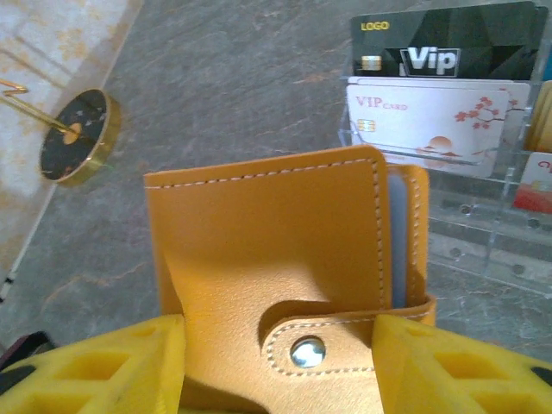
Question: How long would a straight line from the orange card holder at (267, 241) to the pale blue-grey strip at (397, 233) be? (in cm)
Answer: 3.4

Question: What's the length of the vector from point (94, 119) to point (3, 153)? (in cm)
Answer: 17.5

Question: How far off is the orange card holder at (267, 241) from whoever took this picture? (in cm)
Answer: 8.7

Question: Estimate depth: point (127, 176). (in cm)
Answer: 43.1

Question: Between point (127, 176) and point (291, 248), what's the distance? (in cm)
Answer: 40.0

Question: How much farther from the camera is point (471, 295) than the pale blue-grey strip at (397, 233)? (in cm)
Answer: 13.2

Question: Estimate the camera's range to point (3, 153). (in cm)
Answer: 51.9

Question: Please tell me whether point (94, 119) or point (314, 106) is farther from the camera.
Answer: point (94, 119)

